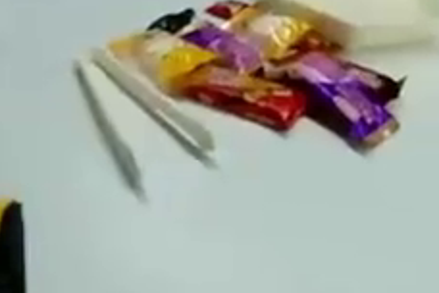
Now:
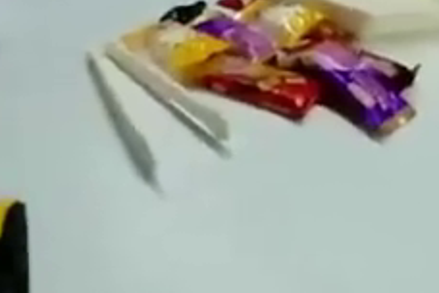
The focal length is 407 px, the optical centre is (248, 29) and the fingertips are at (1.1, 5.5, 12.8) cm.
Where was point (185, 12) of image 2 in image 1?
[174, 20]
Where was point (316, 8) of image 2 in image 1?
[303, 19]
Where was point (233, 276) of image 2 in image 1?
[218, 285]
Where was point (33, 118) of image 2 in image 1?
[21, 122]
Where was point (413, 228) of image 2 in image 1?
[396, 240]
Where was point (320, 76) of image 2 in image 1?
[306, 88]
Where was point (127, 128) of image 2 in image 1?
[114, 137]
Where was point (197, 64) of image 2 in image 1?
[184, 75]
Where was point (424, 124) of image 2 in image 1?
[410, 135]
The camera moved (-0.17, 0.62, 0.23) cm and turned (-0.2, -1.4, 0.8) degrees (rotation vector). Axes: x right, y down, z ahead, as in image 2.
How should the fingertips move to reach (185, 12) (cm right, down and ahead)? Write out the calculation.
Same point in image 1: (174, 20)
Lens distortion: small
With the camera's turn undone = (174, 20) rotated by (0.2, 1.4, -0.8) degrees = (184, 20)
Disparity in y = 20 - 12 = 8 px, too small to triangulate
Depth by eye: about 34.0 cm
Right of the camera = (x - centre x) * depth / focal length = (185 - 248) * 34.0 / 407 = -5.3 cm
Down from the camera = (y - centre y) * depth / focal length = (12 - 29) * 34.0 / 407 = -1.4 cm
Offset = (right, down, depth) - fingertips = (-5.3, -1.4, 34.0) - (1.1, 5.5, 12.8) = (-6.4, -6.9, 21.2) cm
Between the fingers? no
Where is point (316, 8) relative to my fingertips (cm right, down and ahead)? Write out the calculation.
Same point in image 1: (303, 19)
Lens distortion: small
With the camera's turn undone = (303, 19) rotated by (0.2, 1.4, -0.8) degrees = (313, 17)
Disparity in y = 17 - 8 = 9 px, too small to triangulate
Depth by eye: about 32.8 cm
Right of the camera = (x - centre x) * depth / focal length = (316 - 248) * 32.8 / 407 = 5.5 cm
Down from the camera = (y - centre y) * depth / focal length = (8 - 29) * 32.8 / 407 = -1.7 cm
Offset = (right, down, depth) - fingertips = (5.5, -1.7, 32.8) - (1.1, 5.5, 12.8) = (4.4, -7.2, 20.0) cm
Between the fingers? no
